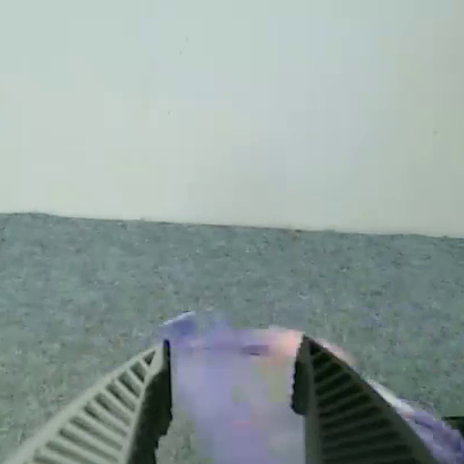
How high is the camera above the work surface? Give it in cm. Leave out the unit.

34.7

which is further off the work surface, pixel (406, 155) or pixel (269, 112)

pixel (269, 112)

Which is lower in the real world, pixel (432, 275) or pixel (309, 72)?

pixel (432, 275)

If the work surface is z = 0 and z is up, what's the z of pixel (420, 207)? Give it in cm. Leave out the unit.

3.6

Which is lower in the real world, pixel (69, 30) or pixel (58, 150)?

pixel (58, 150)

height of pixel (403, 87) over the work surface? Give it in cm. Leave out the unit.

16.5

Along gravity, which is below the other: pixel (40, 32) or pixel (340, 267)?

pixel (340, 267)

